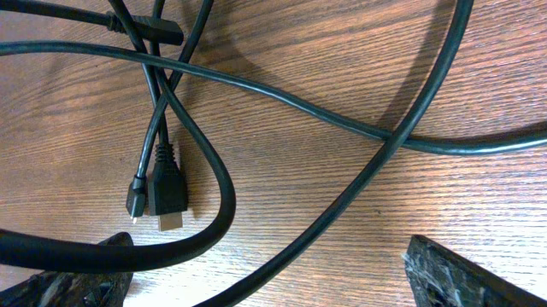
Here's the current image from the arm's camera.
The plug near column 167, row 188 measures 2.2 cm across.
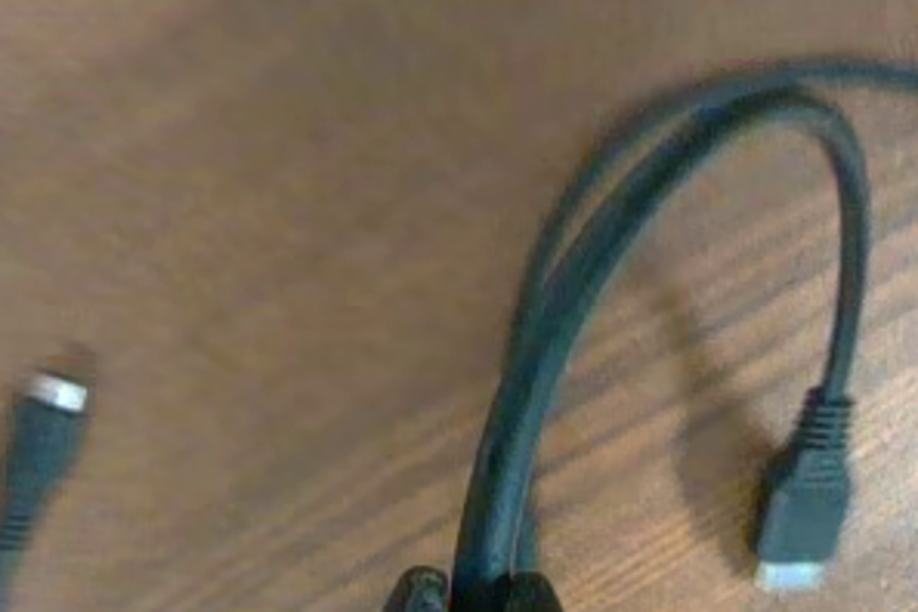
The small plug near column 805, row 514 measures 2.0 cm across.
